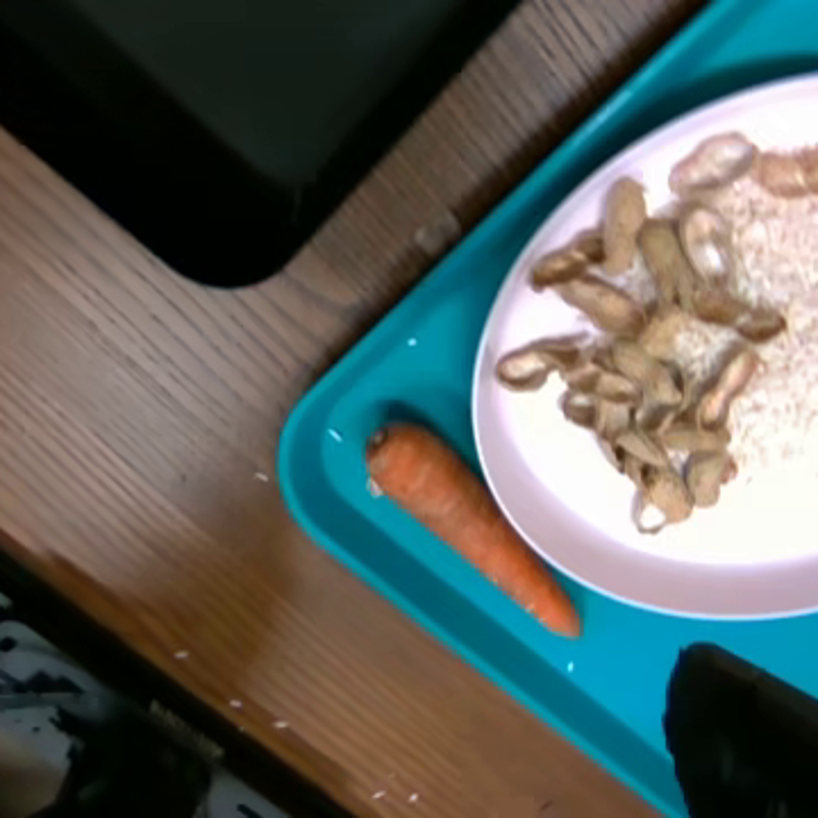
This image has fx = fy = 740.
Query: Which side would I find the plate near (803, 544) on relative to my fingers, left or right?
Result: right
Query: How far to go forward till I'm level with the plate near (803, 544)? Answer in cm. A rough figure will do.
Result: 15
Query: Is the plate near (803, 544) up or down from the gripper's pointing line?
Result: down
